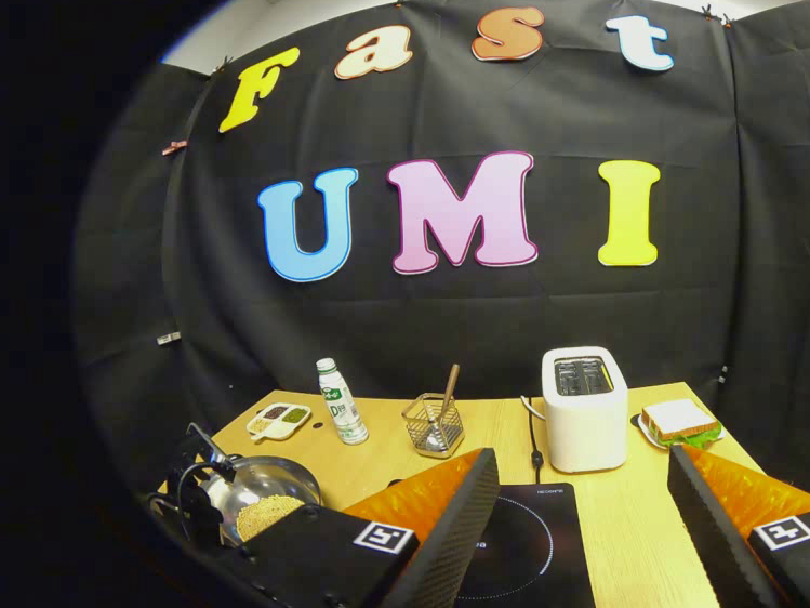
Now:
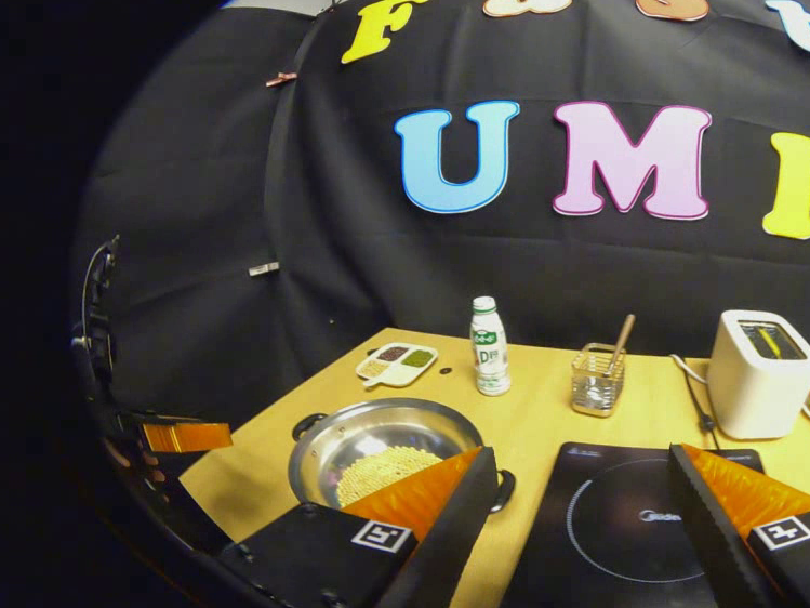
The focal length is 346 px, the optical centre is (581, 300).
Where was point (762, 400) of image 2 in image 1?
[579, 435]
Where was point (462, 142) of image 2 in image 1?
[312, 212]
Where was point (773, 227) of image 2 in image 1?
[610, 258]
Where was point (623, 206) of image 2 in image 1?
[455, 259]
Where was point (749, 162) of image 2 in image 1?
[578, 197]
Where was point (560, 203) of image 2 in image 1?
[399, 264]
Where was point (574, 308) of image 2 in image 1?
[427, 359]
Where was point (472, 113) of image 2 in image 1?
[318, 182]
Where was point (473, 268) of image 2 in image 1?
[333, 330]
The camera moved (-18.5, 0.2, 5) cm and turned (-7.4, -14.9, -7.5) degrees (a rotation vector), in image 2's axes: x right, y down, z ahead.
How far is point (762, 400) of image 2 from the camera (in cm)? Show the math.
Same point in image 1: (579, 435)
Lens distortion: too large to triangulate
Depth by eye ≈ 45.6 cm
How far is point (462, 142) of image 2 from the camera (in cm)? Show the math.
Same point in image 1: (312, 212)
Lens distortion: too large to triangulate
Depth by eye ≈ 78.4 cm
